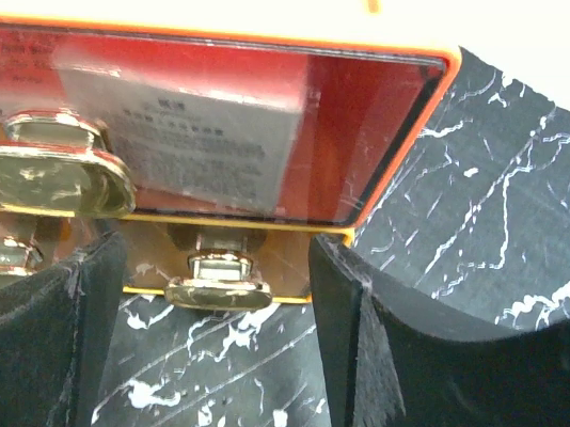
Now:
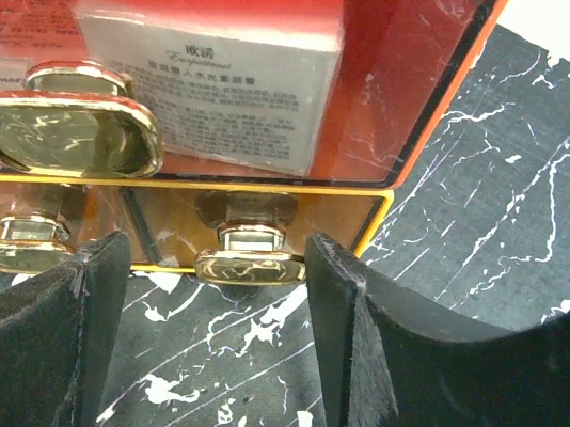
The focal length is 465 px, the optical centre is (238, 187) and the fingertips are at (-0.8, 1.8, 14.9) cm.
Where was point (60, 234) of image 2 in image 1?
[33, 258]
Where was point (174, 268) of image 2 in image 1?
[147, 289]
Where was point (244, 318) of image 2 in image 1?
[223, 325]
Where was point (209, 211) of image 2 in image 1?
[181, 239]
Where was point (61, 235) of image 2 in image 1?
[34, 259]
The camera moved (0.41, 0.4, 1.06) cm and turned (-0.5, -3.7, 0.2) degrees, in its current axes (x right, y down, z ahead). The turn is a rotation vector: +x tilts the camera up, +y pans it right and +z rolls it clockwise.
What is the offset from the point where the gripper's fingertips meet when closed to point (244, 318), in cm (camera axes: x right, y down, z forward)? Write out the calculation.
In image 1: (223, 325)
Lens distortion: small, but the point shifts too little to triangulate reliably
Depth by eye ≈ 19.2 cm
Right of the camera = (x - centre x) · depth / focal length = (244 - 238) · 19.2 / 465 = 0.2 cm
Down from the camera = (y - centre y) · depth / focal length = (318 - 187) · 19.2 / 465 = 5.4 cm
Offset = (right, down, depth) - fingertips = (0.2, 5.4, 19.2) - (-0.8, 1.8, 14.9) = (1.0, 3.6, 4.3) cm
Would closing now pinch that exact spot? no
